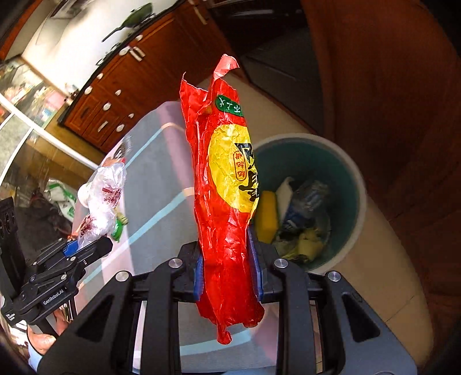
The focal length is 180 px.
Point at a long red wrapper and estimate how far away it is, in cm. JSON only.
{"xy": [224, 185], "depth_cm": 9.6}
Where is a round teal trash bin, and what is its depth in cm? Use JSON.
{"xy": [345, 173], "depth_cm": 23.0}
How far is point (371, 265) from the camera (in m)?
0.414
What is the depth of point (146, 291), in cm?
6.3
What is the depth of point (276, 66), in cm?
50.7
